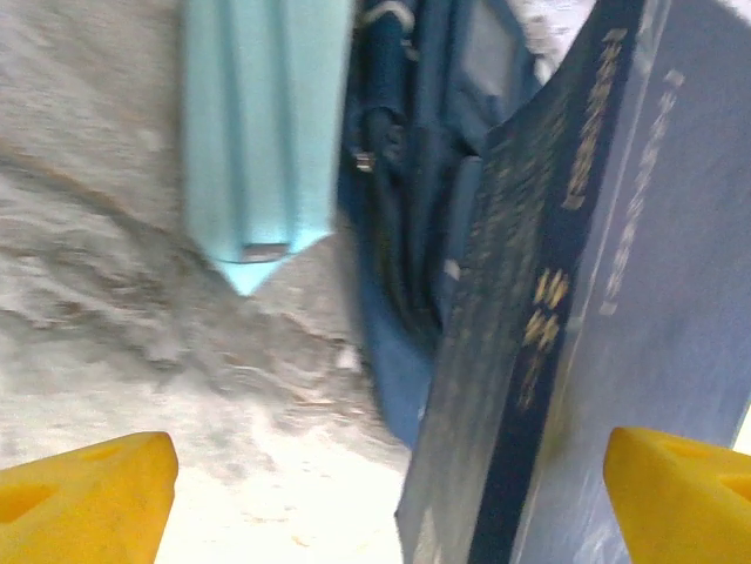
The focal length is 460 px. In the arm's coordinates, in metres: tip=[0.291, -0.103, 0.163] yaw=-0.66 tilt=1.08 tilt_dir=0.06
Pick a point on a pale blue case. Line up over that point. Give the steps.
Pale blue case: at (264, 131)
Going straight down, the gripper lands at: (77, 411)
Gap right in the picture ≈ 0.053 m
Gap up in the picture ≈ 0.129 m
Picture right, in the arm's axes = (cos(yaw), sin(yaw)) = (cos(-0.66), sin(-0.66)) = (0.790, -0.613)
Picture up, in the arm's axes = (-sin(yaw), cos(yaw)) = (0.613, 0.790)
Move = gap right × picture right + gap up × picture up = 0.053 × (0.790, -0.613) + 0.129 × (0.613, 0.790) = (0.121, 0.069) m
Goal = tip + move = (0.291, -0.103) + (0.121, 0.069) = (0.412, -0.034) m
Length of the move = √(0.121² + 0.069²) = 0.139 m
Lined up already (within 0.02 m)? 0.139 ≥ 0.02, so no
